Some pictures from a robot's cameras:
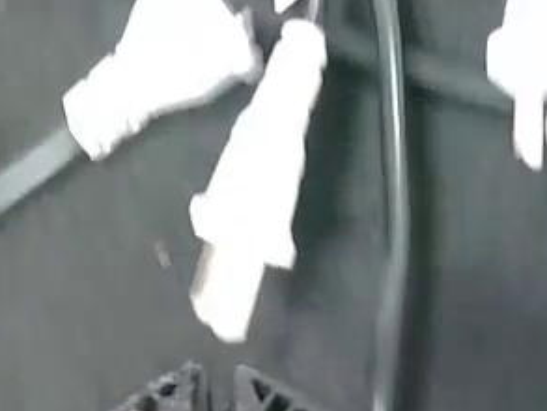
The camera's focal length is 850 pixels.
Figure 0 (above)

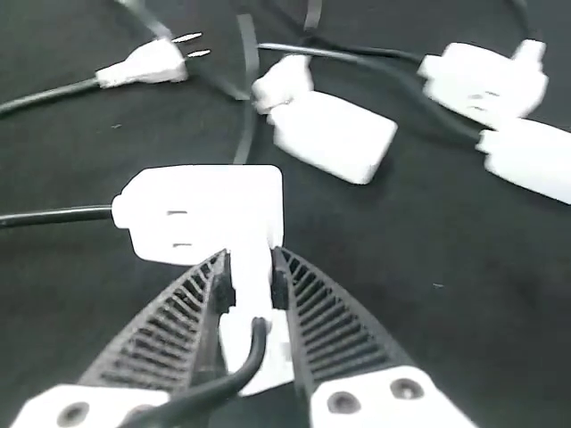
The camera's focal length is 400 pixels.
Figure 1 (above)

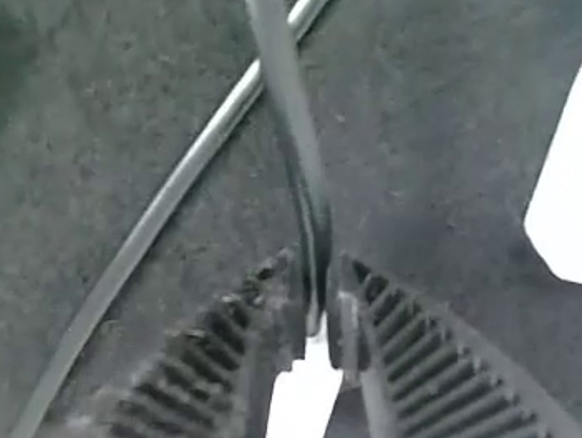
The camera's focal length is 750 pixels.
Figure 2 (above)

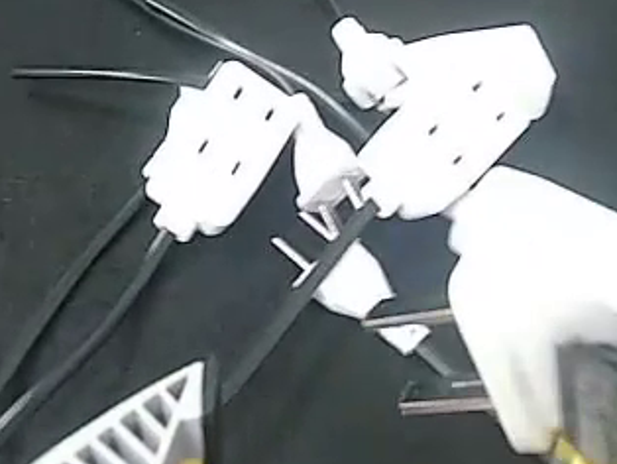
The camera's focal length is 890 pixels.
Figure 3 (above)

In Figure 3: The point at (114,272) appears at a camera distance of 27.2 cm.
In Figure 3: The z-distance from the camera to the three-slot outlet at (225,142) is 29.1 cm.
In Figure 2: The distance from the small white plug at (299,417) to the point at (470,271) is 5.2 cm.
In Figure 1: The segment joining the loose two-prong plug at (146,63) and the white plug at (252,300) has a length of 15.3 cm.
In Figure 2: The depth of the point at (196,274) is 15.8 cm.
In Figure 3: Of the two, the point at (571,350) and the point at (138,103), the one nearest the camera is the point at (571,350).
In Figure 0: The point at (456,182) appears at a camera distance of 16.0 cm.
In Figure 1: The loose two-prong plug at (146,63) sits 21.2 cm from the camera.
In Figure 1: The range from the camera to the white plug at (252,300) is 11.6 cm.
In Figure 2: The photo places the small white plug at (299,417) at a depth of 17.2 cm.
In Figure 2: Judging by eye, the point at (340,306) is 12.0 cm from the camera.
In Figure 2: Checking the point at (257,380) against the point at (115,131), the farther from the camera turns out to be the point at (115,131).
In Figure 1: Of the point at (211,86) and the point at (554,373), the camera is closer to the point at (554,373).
